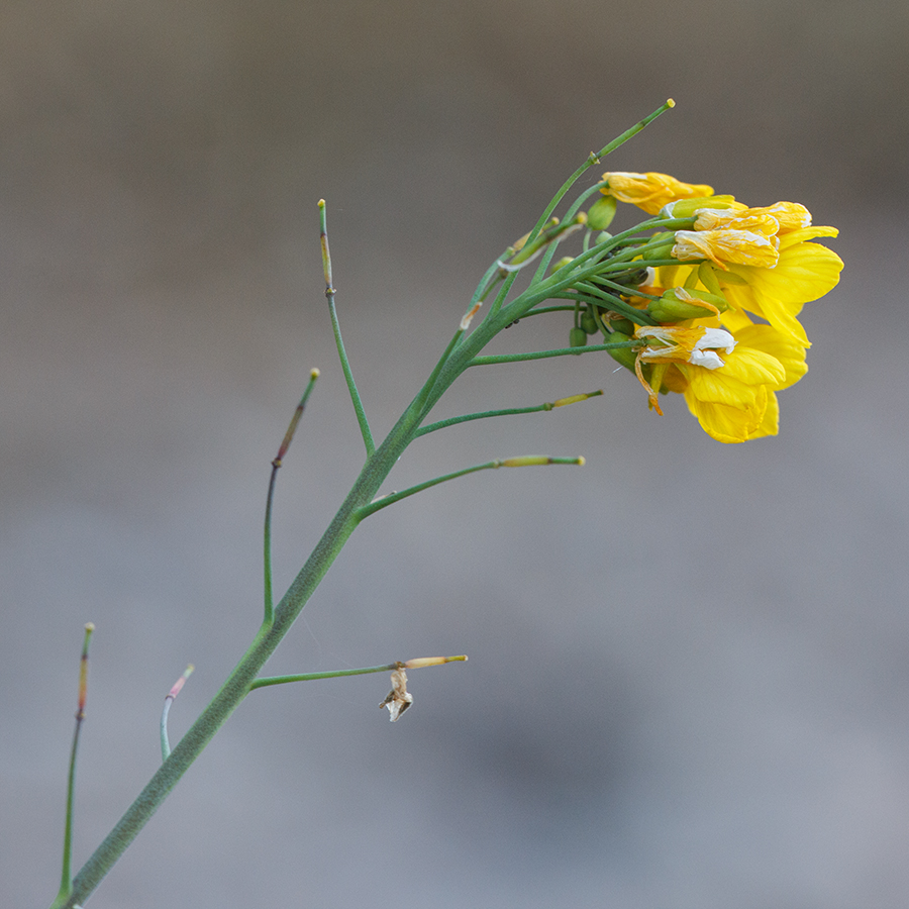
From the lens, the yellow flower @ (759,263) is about 108 millimetres away.
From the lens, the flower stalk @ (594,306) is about 115 millimetres away.
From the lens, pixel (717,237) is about 107 millimetres away.
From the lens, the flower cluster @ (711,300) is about 109 millimetres away.
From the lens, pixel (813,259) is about 111 millimetres away.
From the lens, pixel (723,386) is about 110 millimetres away.
